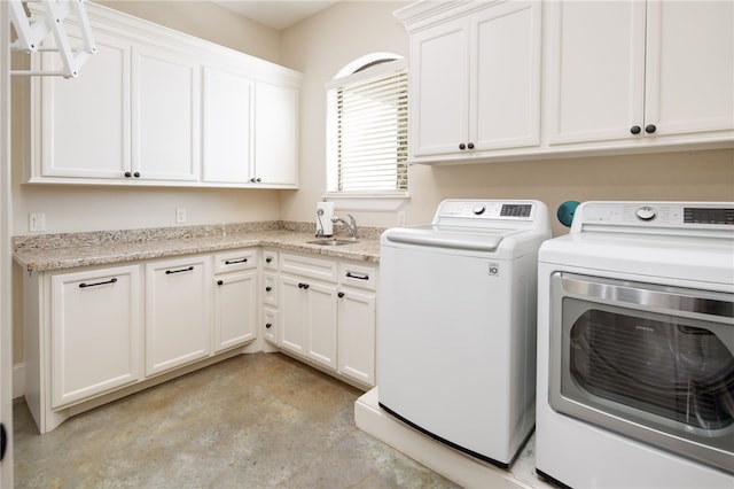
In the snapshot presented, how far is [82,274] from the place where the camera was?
7.28 feet

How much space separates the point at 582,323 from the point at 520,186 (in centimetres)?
118

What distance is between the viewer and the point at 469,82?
2199 mm

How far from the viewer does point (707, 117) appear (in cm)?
157

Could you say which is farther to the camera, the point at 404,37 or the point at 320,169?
the point at 320,169

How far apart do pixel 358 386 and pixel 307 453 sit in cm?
71

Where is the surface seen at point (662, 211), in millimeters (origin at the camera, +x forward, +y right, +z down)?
(1646, 1224, -135)

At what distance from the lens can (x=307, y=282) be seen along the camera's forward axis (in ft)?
9.29

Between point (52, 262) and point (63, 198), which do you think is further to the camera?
point (63, 198)

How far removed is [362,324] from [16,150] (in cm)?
237

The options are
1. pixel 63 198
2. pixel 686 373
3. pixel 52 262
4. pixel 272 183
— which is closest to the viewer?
pixel 686 373

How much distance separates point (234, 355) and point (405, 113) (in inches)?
92.1

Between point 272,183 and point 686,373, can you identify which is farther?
point 272,183

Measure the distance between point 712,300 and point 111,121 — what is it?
3.10 metres

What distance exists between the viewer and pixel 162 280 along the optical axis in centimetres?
258

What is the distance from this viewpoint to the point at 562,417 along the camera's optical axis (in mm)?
1438

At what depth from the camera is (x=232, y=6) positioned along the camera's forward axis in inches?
135

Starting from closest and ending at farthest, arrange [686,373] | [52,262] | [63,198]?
1. [686,373]
2. [52,262]
3. [63,198]

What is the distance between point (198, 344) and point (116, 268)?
79cm

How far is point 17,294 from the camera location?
2510mm

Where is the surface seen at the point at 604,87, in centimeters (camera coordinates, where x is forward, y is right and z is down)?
(179, 107, -70)

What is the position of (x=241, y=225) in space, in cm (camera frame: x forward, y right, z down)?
(368, -116, -18)

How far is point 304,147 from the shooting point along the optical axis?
12.2 feet
